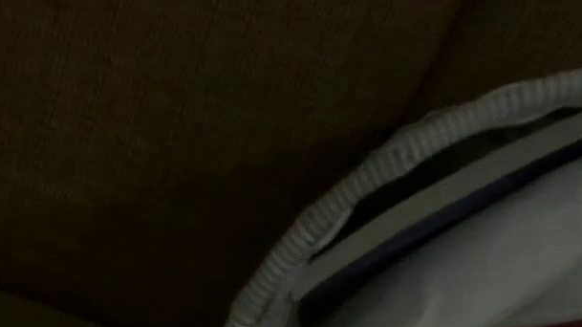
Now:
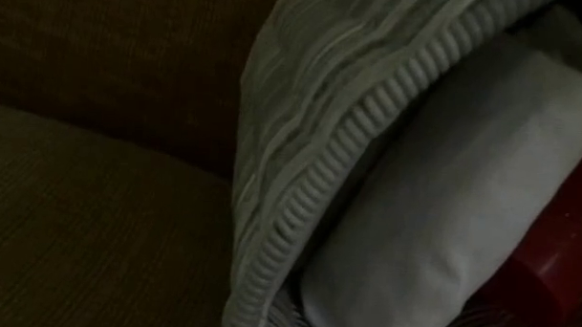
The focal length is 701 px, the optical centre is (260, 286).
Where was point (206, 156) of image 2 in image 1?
[43, 294]
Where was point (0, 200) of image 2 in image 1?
out of view
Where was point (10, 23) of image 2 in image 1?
out of view
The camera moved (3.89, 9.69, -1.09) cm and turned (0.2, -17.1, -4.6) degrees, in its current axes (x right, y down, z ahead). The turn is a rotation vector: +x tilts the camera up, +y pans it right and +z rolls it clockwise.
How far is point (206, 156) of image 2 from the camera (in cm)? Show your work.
In image 1: (43, 294)
Lens distortion: small
Without the rotation = (43, 294) rotated by (-0.2, 17.1, 4.6) degrees = (259, 288)
Disparity in y = 288 - 156 = 132 px
Pixels from centre = 288 - 286 = 2 px
Depth = (focal length · move down - pixels from centre · move ahead) / disparity = (701 · 9.69 - 2 · (-1.09)) / 132 = (6792.69 - (-2.18)) / 132 = 6794.87 / 132 = 51.5 cm
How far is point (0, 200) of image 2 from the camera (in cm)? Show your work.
In image 1: out of view, so can't triangulate
Depth ≈ 39.1 cm
